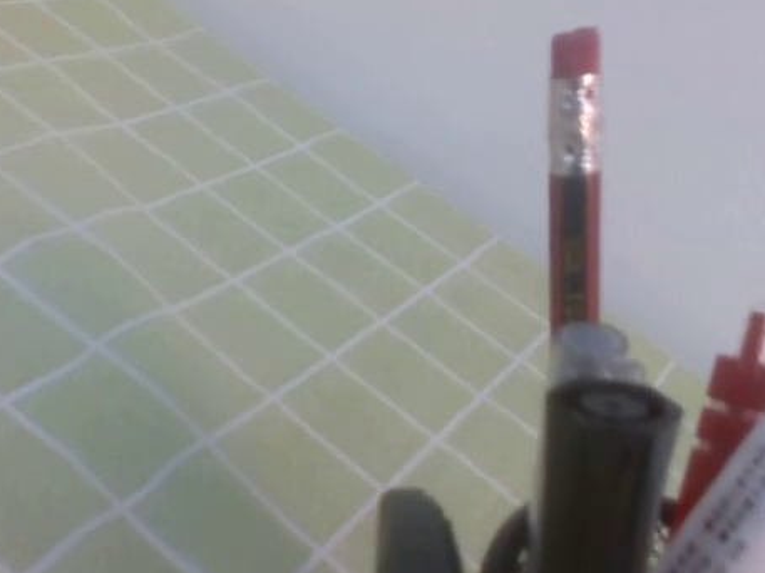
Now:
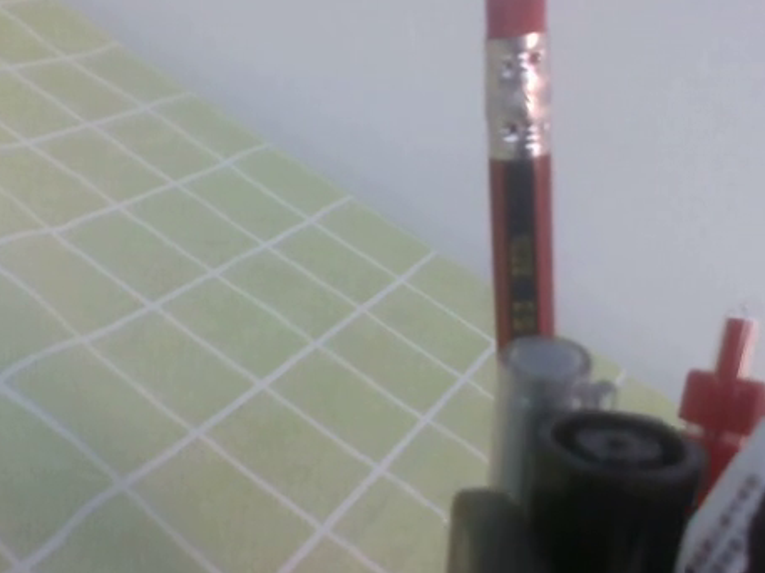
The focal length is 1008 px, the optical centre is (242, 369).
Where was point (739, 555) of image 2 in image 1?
[750, 512]
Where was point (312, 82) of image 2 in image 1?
[387, 72]
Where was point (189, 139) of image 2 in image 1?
[269, 124]
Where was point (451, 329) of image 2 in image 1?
[509, 313]
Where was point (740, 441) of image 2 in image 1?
[758, 416]
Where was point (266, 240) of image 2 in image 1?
[339, 222]
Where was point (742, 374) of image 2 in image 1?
[762, 360]
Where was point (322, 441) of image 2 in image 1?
[385, 411]
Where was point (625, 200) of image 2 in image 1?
[683, 196]
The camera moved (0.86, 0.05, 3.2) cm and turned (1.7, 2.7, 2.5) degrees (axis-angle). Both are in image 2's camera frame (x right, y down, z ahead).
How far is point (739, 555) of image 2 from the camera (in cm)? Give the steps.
Same point in image 1: (750, 512)
Lens distortion: small
Corrected for the turn = (750, 512) rotated by (-1.7, -2.7, -2.5) degrees = (700, 518)
Parallax in x = 700 - 739 = -39 px
Pixels from centre = 700 - 242 = 458 px
Depth = (focal length × move right - pixels from centre × move ahead) / parallax = (1008 × 0.86 - 458 × 3.2) / (-39) = (866.88 - 1465.6) / (-39) = -598.72 / (-39) = 15.4 cm
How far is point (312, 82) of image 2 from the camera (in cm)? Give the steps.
Same point in image 1: (387, 72)
Lens distortion: small
Corrected for the turn = (387, 72) rotated by (-1.7, -2.7, -2.5) degrees = (326, 101)
Parallax in y = 101 - 82 = 19 px
Pixels from centre = 101 - 369 = -268 px
Depth = (focal length × move down - pixels from centre × move ahead) / parallax = (1008 × 0.05 - (-268) × 3.2) / 19 = (50.4 - (-857.6)) / 19 = 908 / 19 = 47.8 cm
